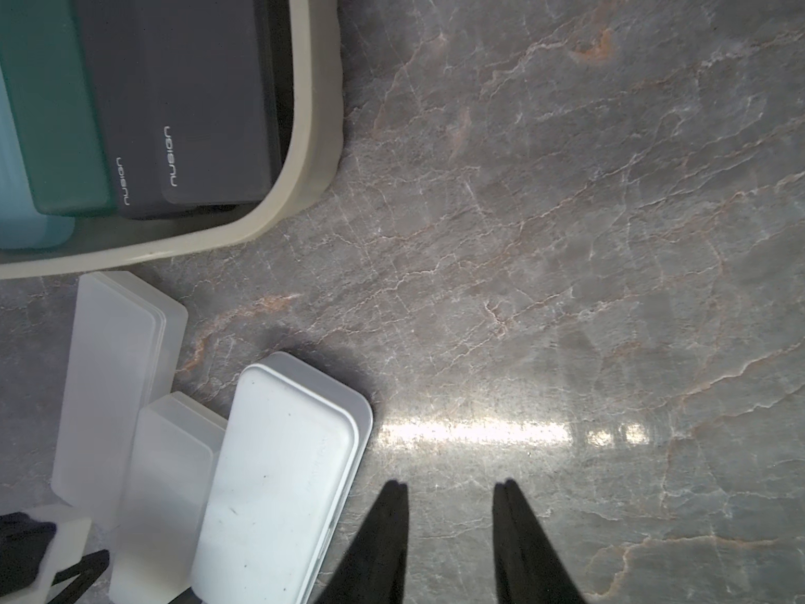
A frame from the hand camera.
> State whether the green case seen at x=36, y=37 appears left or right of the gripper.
For the green case, it's left.
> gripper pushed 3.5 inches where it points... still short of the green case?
Yes
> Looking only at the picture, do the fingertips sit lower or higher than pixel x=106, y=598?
The fingertips are higher in the picture.
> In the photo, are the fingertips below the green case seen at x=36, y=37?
Yes.
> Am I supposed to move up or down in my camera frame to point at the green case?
Direction: up.
